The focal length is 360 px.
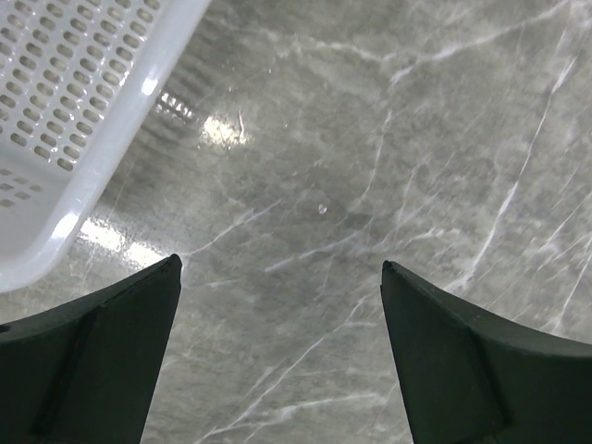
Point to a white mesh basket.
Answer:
[65, 111]

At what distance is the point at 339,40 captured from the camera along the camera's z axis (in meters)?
0.266

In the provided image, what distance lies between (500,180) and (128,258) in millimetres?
310

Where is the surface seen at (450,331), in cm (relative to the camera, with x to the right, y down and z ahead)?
(3.6, 2.5, 8.2)

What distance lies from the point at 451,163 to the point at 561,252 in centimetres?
14.2

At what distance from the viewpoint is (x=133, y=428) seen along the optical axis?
10.8 centimetres

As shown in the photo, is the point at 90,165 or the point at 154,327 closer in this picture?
the point at 154,327

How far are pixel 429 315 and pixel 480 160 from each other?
0.250 m

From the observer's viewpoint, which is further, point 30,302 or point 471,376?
point 30,302

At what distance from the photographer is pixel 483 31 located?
11.09 inches

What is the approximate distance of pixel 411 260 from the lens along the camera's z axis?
307 mm

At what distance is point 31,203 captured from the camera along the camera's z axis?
0.215 m

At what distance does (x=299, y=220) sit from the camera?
0.286m

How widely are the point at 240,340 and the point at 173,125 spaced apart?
17.6 cm

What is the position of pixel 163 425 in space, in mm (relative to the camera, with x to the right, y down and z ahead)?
(-110, 168, 299)

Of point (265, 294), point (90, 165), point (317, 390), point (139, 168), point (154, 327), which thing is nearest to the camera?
point (154, 327)

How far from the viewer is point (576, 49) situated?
0.972ft

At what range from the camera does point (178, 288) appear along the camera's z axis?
0.494ft
